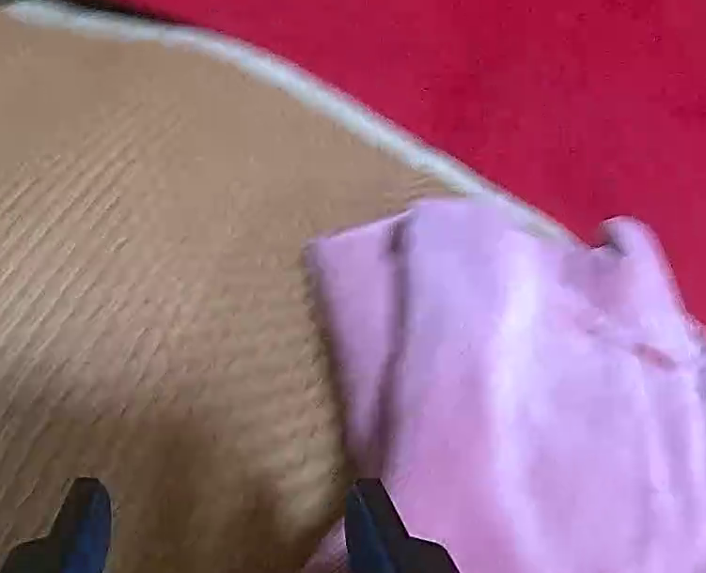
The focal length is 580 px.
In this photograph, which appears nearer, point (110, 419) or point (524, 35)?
point (110, 419)

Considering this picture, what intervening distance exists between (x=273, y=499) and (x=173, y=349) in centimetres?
6.6

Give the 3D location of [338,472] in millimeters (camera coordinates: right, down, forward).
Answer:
(-4, 67, 203)

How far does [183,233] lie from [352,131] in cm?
19.1

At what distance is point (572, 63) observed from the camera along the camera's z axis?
17.46 inches

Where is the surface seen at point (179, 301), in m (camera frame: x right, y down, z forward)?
(-0.068, 0.005, 0.221)

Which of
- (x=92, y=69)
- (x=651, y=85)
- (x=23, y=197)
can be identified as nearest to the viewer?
(x=23, y=197)

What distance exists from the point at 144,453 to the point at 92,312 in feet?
0.191

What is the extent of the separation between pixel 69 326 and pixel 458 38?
38.3cm

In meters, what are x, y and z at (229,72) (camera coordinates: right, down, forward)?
(-0.080, -0.151, 0.384)

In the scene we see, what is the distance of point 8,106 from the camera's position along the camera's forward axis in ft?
0.861

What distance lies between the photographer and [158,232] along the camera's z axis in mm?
241

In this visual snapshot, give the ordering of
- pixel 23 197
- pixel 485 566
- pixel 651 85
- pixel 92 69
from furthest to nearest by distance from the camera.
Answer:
pixel 651 85 > pixel 92 69 > pixel 23 197 > pixel 485 566

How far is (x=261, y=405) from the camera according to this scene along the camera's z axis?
0.209 m

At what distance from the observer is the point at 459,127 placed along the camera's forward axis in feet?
1.514

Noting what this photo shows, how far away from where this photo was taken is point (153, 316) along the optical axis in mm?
210

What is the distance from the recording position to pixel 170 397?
0.191 metres

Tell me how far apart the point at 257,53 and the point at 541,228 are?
0.270 meters

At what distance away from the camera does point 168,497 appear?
0.168m

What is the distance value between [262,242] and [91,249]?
0.267 feet

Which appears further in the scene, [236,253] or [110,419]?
[236,253]

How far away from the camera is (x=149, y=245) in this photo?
0.234 metres

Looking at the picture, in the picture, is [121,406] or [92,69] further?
[92,69]
